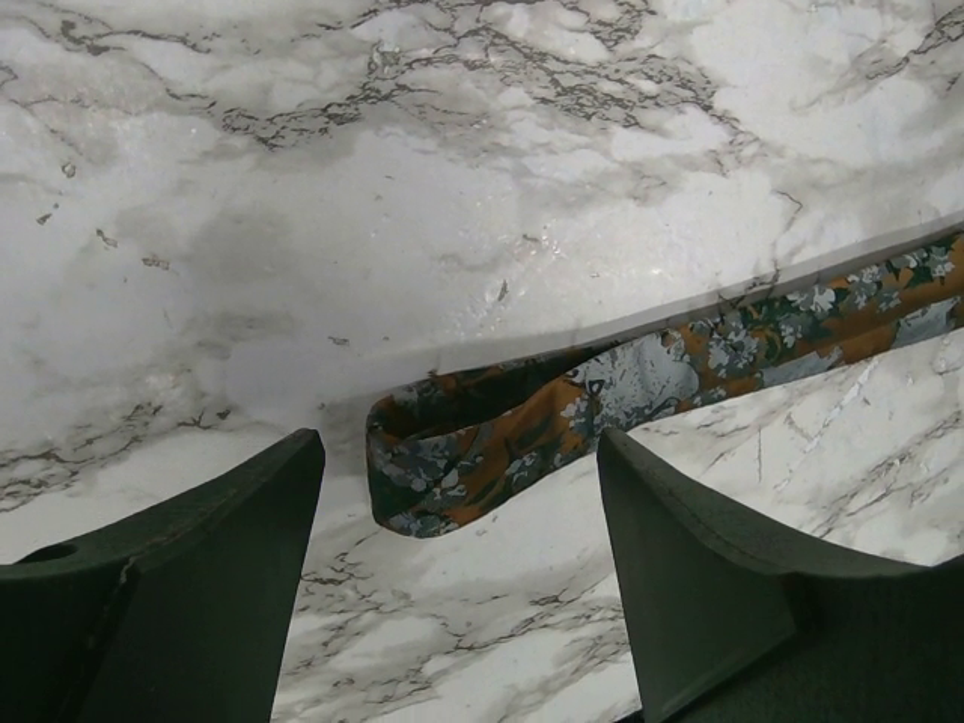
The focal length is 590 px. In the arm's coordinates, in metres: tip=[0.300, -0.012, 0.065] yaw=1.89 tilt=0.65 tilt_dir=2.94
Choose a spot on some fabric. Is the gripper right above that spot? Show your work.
Fabric: at (463, 440)
Spot straight below the gripper: (410, 378)
Gap right in the image ≈ 0.006 m
Gap up in the image ≈ -0.006 m
Image right, in the arm's axes = (cos(yaw), sin(yaw)) = (cos(1.89), sin(1.89)) = (-0.314, 0.949)
Image up, in the arm's axes = (-sin(yaw), cos(yaw)) = (-0.949, -0.314)
Move = gap right × image right + gap up × image up = 0.006 × (-0.314, 0.949) + (-0.006) × (-0.949, -0.314) = (0.004, 0.008) m
Target = tip + move = (0.300, -0.012) + (0.004, 0.008) = (0.304, -0.004) m
Length of the move = √(0.004² + 0.008²) = 0.009 m
Lined up (within 0.02 m)? 0.009 < 0.02, so yes
